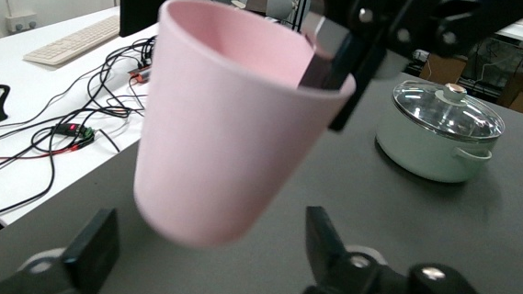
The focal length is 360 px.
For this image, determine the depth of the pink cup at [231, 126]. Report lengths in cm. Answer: 15.0 centimetres.
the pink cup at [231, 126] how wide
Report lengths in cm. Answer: 8.2 centimetres.
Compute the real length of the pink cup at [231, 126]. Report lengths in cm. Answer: 13.0 centimetres.
